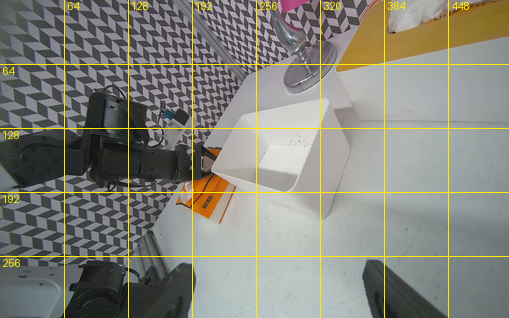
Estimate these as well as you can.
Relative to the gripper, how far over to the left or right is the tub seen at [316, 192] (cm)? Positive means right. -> 6.2
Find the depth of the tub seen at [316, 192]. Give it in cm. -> 22.2
